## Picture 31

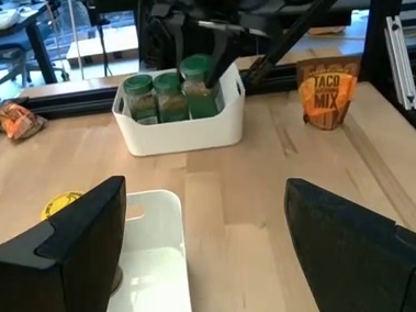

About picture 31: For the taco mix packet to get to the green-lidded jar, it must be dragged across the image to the left.
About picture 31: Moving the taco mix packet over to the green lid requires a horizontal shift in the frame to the left.
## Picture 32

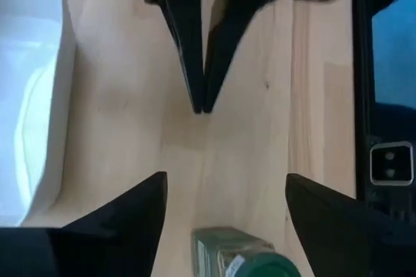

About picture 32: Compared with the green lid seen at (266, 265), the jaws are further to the left in the image.
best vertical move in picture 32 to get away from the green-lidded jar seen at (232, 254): up
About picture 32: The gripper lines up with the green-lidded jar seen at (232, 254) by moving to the right.
